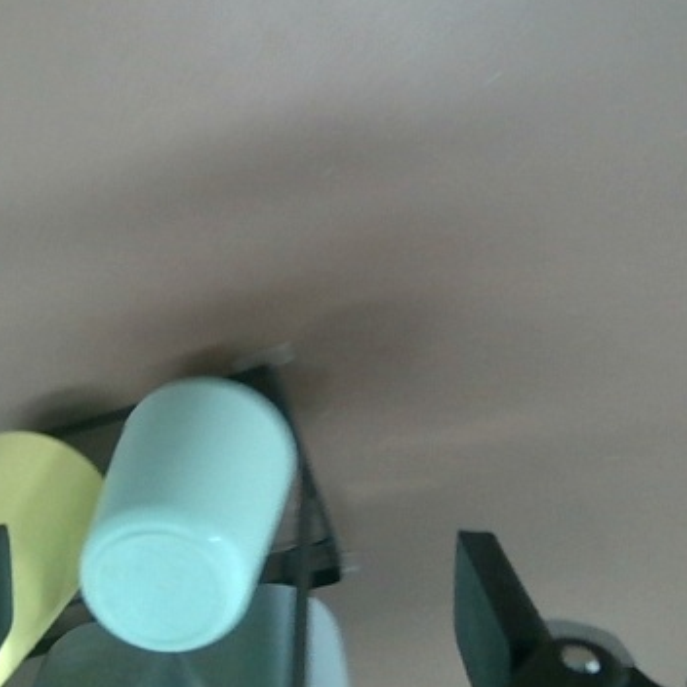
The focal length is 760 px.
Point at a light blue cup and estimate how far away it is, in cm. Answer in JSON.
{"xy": [203, 459], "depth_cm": 27.4}
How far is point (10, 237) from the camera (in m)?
0.380
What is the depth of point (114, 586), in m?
0.249
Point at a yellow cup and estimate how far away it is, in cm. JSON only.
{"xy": [26, 483], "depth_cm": 29.8}
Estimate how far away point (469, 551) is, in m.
0.136
